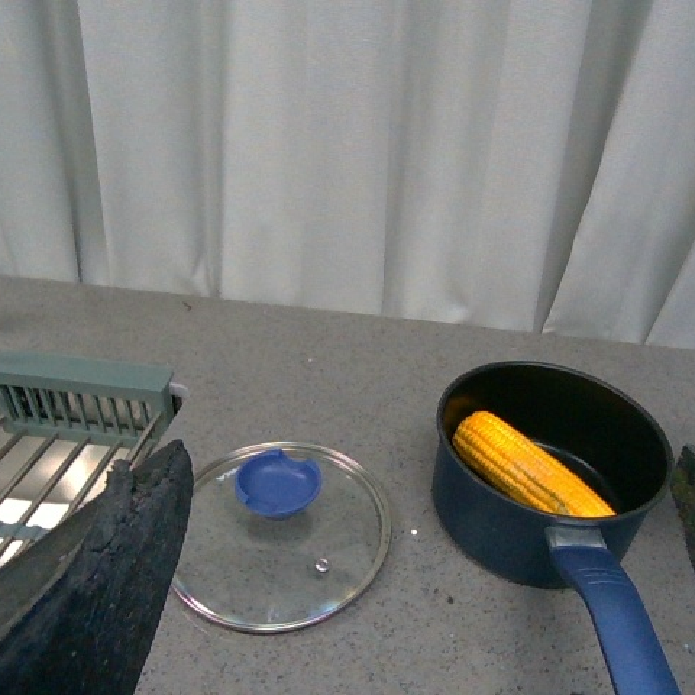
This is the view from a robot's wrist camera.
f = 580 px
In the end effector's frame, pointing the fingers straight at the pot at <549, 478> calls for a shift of 4.7 inches right and 8.7 inches down.
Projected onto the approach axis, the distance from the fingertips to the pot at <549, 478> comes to 9.6 inches.
